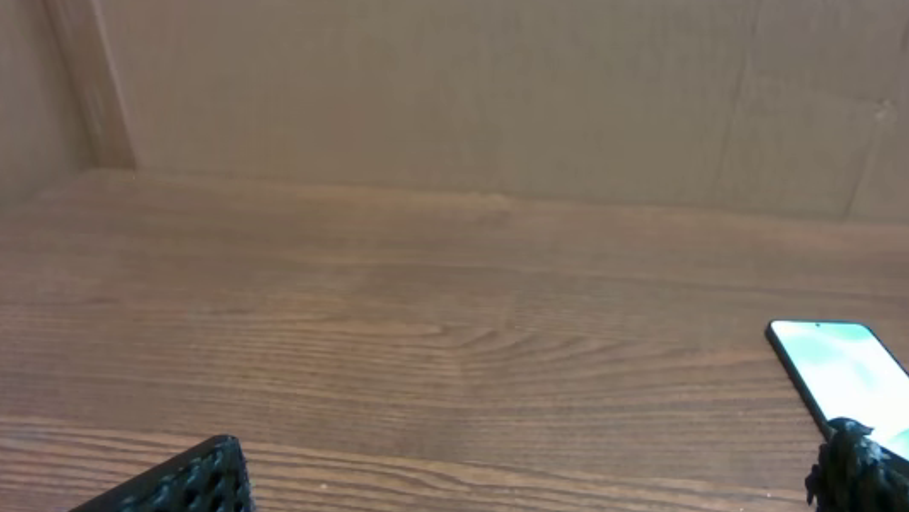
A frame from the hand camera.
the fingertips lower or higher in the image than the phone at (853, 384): lower
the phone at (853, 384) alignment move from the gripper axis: right by 218 millimeters, down by 151 millimeters
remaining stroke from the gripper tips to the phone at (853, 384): 215 millimeters
